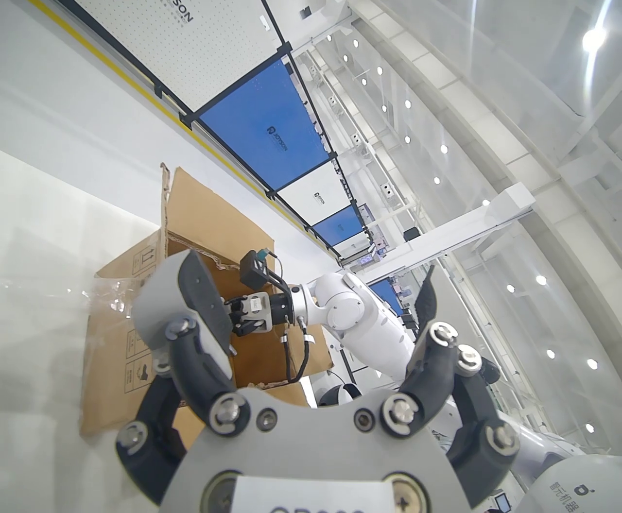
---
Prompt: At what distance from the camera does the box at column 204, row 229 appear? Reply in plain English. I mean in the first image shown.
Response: Roughly 0.41m from the viewpoint.

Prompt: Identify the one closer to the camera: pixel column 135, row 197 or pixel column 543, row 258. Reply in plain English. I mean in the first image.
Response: Should be pixel column 135, row 197.

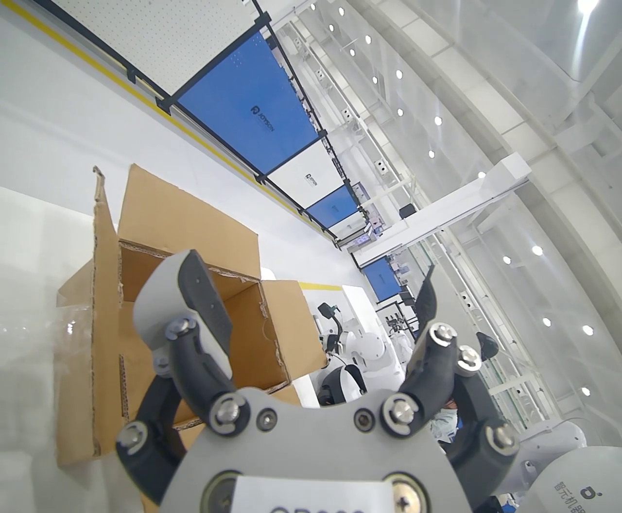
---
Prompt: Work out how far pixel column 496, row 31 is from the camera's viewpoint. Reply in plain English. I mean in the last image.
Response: 5.41m from the camera.

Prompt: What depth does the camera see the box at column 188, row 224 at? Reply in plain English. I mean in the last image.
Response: Somewhere near 0.40m.

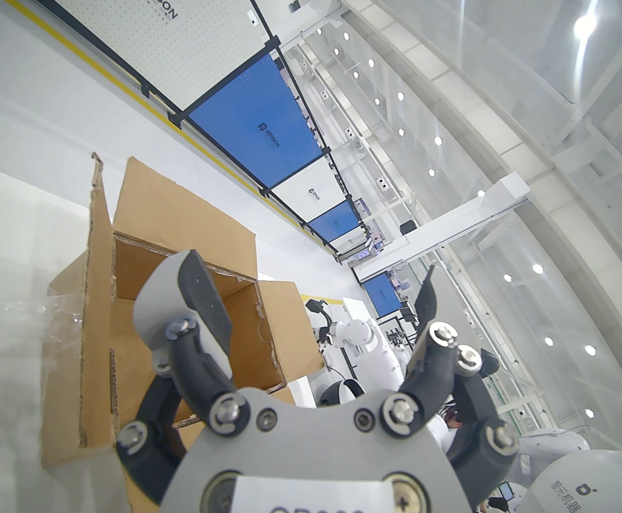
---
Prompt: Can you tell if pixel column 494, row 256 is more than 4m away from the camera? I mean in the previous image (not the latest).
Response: yes

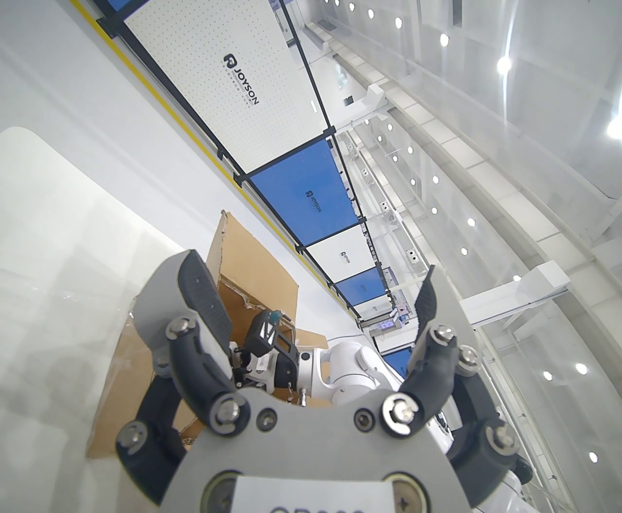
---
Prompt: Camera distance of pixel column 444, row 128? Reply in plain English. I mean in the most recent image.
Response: Somewhere near 7.73m.

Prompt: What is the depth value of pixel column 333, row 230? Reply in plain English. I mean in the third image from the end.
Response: I'd estimate 6.15m.

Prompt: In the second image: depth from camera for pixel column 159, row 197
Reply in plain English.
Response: Roughly 0.36m.

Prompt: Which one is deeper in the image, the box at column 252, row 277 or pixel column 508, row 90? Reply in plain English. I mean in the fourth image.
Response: Pixel column 508, row 90 is further away.

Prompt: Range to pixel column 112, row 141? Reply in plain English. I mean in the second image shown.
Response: Maybe 1.28m.

